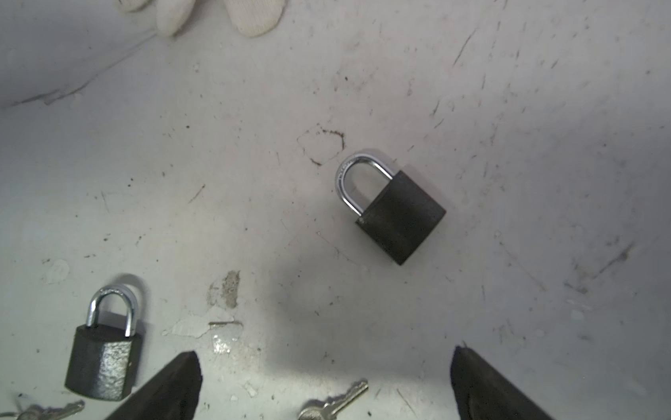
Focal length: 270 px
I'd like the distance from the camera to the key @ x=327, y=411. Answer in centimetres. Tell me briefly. Depth: 13.0 centimeters.
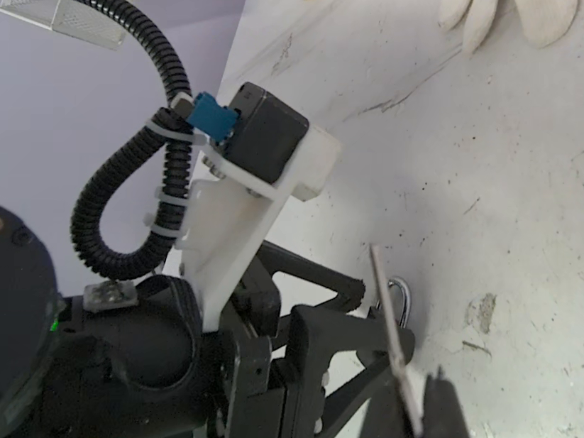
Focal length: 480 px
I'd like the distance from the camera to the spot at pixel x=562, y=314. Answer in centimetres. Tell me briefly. Depth: 19.3 centimeters.
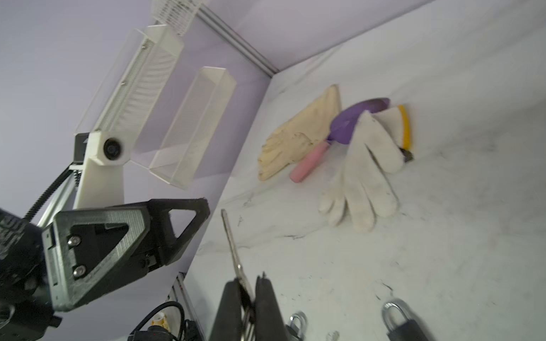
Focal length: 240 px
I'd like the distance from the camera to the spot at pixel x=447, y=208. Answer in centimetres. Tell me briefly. Depth: 29.3 centimeters.
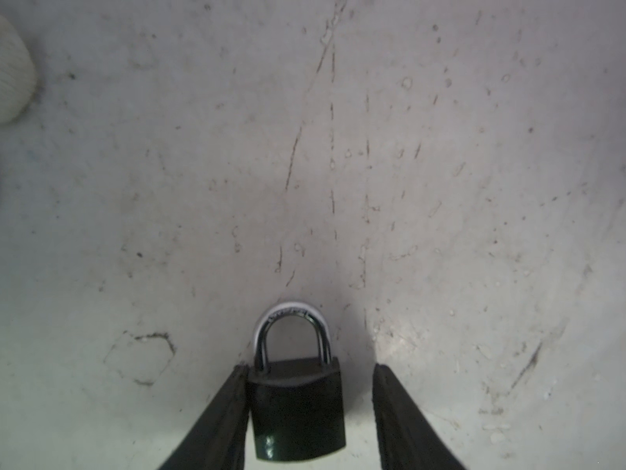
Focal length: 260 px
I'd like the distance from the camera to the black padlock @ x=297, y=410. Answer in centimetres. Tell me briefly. Depth: 8.6 centimeters.
